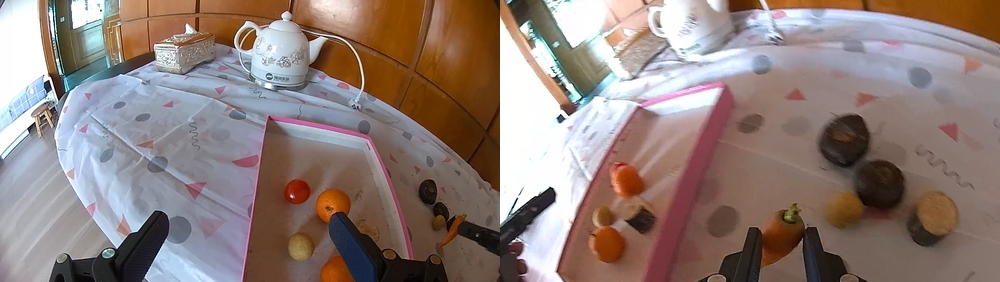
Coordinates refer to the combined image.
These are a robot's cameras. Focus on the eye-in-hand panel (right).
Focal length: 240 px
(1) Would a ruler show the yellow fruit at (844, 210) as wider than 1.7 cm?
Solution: Yes
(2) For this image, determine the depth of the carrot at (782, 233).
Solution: 12.0 cm
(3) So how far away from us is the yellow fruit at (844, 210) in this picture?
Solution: 16.9 cm
